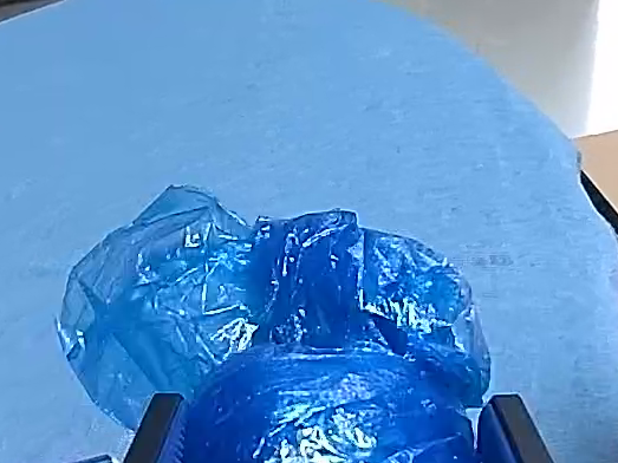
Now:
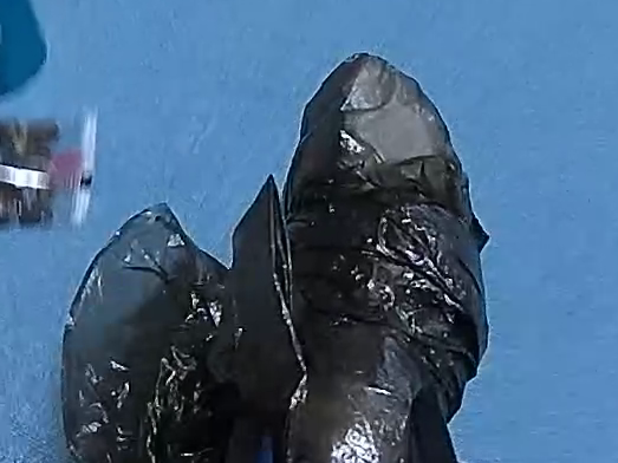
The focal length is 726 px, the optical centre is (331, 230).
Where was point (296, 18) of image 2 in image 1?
out of view
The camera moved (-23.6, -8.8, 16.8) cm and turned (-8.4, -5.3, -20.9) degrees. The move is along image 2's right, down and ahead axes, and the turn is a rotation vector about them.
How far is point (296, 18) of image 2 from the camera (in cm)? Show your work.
Match in image 1: out of view, so can't triangulate
Depth: about 37.8 cm
